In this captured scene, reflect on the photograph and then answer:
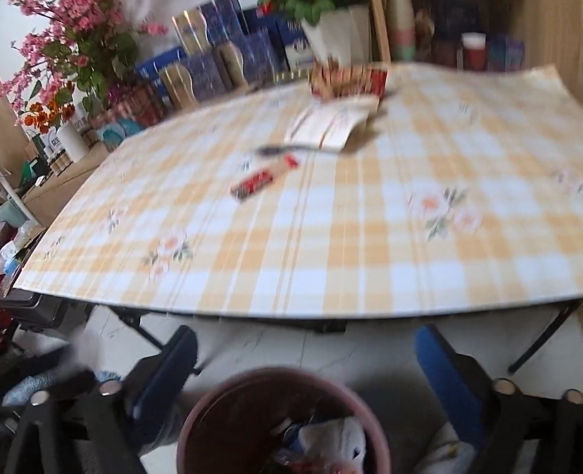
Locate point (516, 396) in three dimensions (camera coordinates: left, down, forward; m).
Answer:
(-0.063, 0.044, 0.053)

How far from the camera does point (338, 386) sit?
0.946 ft

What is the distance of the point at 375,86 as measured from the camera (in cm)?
41.1

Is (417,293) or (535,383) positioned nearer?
(417,293)

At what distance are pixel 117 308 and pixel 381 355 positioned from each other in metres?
0.571

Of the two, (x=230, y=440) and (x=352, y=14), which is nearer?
(x=230, y=440)

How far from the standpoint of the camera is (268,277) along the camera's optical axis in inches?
9.04

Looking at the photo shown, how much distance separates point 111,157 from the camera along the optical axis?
65.5 centimetres

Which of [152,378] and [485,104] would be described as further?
[485,104]

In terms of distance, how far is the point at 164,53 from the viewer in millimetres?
825

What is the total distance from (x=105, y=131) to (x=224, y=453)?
0.963 meters

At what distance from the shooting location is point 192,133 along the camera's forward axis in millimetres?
536

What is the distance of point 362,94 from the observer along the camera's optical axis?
420mm

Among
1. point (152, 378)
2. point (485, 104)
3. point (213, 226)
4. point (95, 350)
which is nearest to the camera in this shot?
point (152, 378)

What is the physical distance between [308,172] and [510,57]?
700 millimetres

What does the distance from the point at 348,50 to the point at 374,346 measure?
70.4cm

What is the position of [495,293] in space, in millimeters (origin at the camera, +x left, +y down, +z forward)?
(-144, 39, 163)

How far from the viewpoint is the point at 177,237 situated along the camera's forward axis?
0.301 m

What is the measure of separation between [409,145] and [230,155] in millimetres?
247

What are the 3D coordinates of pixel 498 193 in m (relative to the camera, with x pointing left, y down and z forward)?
(-0.199, -0.045, 0.224)

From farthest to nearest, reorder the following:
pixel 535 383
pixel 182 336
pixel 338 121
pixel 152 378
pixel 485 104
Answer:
pixel 535 383
pixel 485 104
pixel 338 121
pixel 182 336
pixel 152 378

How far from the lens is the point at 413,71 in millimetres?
512

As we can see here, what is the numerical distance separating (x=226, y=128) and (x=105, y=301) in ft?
1.195
